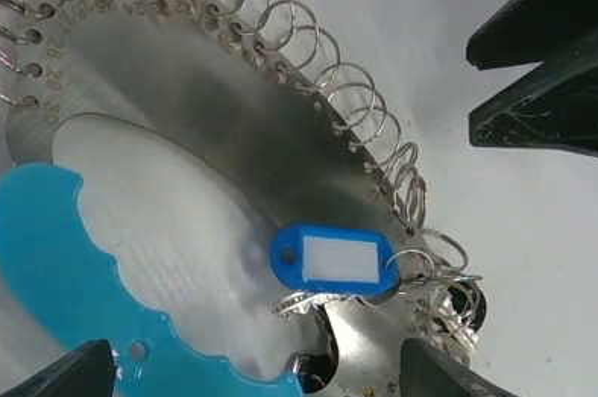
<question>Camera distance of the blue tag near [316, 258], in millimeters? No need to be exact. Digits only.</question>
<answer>194</answer>
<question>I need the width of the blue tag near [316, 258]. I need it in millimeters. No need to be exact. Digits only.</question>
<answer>22</answer>
